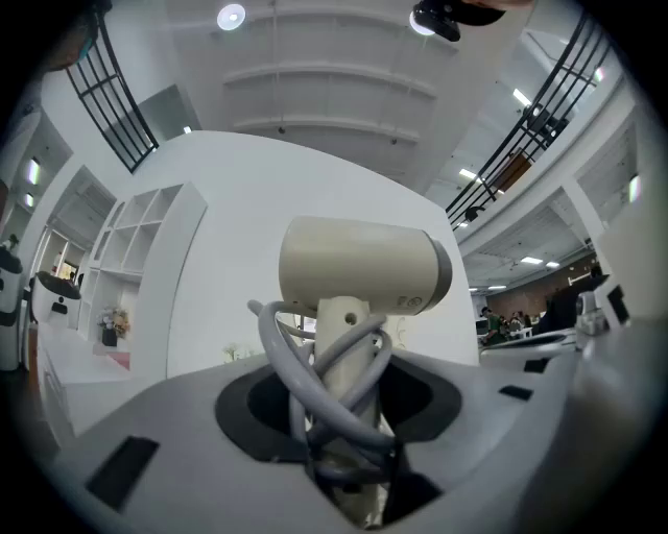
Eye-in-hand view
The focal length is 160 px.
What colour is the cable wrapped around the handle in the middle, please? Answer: The cable is grey.
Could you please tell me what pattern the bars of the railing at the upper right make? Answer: Dark parallel stripes
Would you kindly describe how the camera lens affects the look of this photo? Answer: The photo has a wide fisheye look, with curved lines and dark corners.
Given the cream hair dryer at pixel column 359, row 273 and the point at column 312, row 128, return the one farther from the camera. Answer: The point at column 312, row 128.
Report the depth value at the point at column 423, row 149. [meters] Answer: Around 3.20 meters.
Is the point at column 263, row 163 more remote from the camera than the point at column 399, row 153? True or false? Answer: False.
